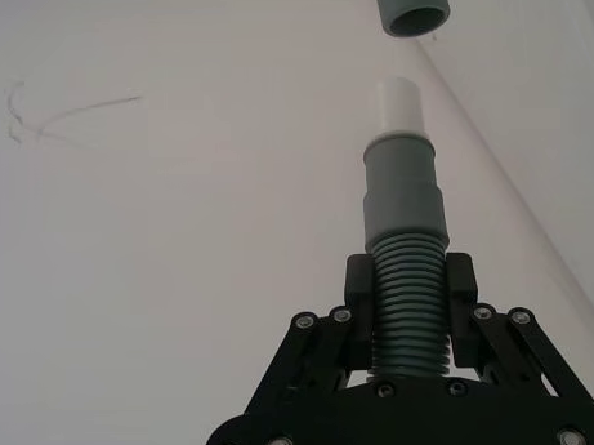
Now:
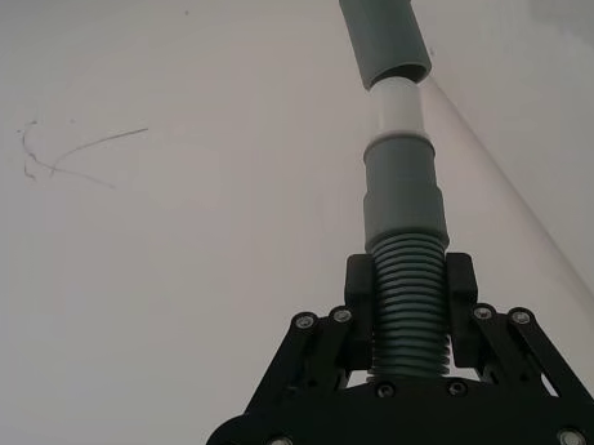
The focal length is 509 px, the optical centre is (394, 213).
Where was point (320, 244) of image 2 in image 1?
[312, 226]
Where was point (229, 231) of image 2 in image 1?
[220, 208]
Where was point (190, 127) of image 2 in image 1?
[183, 98]
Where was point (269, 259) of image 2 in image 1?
[260, 239]
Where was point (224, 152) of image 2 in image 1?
[218, 127]
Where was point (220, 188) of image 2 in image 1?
[213, 164]
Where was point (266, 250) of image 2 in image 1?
[256, 229]
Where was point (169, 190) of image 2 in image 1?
[160, 162]
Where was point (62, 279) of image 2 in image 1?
[45, 247]
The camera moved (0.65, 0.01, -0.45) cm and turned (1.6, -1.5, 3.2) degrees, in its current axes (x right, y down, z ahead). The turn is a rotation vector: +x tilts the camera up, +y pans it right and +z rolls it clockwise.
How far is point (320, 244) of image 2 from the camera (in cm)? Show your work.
In image 1: (312, 226)
Lens distortion: small
With the camera's turn undone = (312, 226) rotated by (-1.6, 1.5, -3.2) degrees = (327, 244)
Parallax in x = 327 - 320 = 7 px, too small to triangulate
Depth by eye ≈ 46.6 cm
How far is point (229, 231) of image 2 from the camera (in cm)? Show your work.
In image 1: (220, 208)
Lens distortion: small
With the camera's turn undone = (220, 208) rotated by (-1.6, 1.5, -3.2) degrees = (235, 231)
Parallax in x = 235 - 229 = 6 px, too small to triangulate
Depth by eye ≈ 47.9 cm
